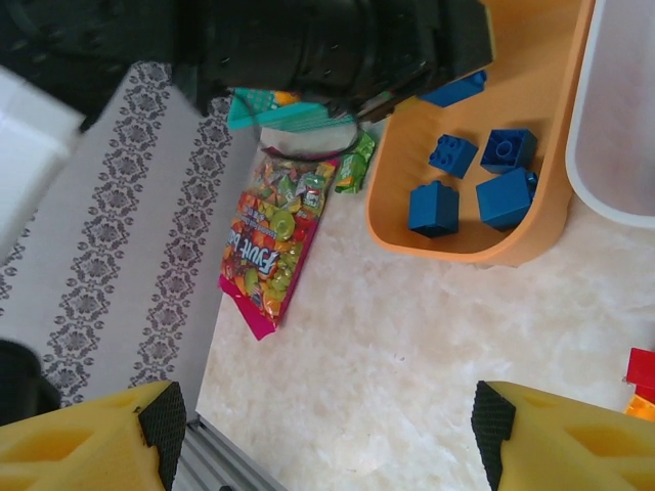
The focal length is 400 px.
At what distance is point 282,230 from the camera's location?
0.530 m

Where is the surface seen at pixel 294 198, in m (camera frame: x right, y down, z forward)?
(-0.045, -0.068, 0.538)

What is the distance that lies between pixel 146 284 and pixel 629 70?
701 mm

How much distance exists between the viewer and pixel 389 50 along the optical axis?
0.226 metres

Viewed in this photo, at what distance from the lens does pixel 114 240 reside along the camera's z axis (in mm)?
671

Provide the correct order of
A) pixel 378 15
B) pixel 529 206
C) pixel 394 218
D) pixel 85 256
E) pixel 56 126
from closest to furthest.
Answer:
pixel 56 126 → pixel 378 15 → pixel 529 206 → pixel 394 218 → pixel 85 256

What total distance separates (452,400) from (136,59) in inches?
12.39

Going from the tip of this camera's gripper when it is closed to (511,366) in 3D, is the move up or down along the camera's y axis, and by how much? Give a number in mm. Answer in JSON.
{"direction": "down", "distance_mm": 51}

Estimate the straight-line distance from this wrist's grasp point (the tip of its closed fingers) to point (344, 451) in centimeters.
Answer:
35.2

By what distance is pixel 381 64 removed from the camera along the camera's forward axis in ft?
0.750

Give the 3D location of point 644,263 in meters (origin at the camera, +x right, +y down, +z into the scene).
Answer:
(0.198, 0.008, 0.249)

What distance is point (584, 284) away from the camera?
0.893 ft

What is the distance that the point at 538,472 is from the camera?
0.067m

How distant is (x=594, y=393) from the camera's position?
252mm

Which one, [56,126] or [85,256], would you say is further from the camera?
[85,256]

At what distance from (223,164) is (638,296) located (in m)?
0.702

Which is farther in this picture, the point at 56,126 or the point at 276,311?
the point at 276,311

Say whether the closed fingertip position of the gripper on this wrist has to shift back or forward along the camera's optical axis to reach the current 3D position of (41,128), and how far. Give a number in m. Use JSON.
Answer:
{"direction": "forward", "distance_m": 0.071}

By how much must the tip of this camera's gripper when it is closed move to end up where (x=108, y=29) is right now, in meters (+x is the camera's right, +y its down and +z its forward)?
(-0.086, -0.121, 0.061)

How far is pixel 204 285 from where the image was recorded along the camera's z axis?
76.4cm

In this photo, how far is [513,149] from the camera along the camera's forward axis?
31.3cm

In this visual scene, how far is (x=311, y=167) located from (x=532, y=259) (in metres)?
0.316

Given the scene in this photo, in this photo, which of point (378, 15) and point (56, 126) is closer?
point (56, 126)

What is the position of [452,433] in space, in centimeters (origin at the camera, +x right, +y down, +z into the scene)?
(10.0, 14.6, 31.9)

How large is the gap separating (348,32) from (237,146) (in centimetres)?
63.6

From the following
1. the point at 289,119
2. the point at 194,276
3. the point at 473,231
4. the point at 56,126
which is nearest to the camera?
the point at 56,126

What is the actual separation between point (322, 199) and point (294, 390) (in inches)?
9.54
